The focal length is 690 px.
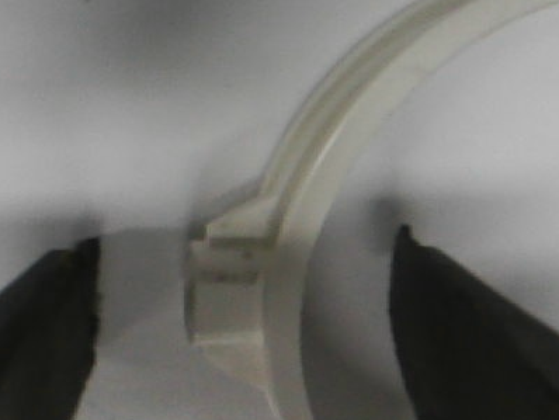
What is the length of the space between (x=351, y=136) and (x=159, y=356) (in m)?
0.057

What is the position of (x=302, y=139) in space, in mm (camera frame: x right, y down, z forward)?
(4, -13, 126)

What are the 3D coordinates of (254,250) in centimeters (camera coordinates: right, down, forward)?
(-0.4, 0.7, 12.1)

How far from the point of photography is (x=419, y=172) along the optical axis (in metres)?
0.140

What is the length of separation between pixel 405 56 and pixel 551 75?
1.78 inches

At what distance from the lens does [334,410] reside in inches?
5.81

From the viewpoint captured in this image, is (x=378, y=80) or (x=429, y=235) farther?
(x=429, y=235)

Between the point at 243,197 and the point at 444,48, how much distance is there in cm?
4.5

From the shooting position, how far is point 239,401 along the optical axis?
0.142 meters

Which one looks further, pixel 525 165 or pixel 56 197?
pixel 525 165

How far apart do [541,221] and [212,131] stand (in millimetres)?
74

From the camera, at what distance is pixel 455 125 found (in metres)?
0.140

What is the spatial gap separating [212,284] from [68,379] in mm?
28

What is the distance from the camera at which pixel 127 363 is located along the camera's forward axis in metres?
0.134

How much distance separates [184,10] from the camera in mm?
119

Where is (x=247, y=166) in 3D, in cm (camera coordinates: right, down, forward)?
(-0.6, -0.8, 13.0)

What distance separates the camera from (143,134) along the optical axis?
123mm

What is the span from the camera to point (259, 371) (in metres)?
0.128

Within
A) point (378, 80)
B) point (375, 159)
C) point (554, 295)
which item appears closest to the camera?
point (378, 80)

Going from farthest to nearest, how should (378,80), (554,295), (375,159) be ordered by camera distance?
(554,295) > (375,159) > (378,80)

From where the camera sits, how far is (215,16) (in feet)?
0.396
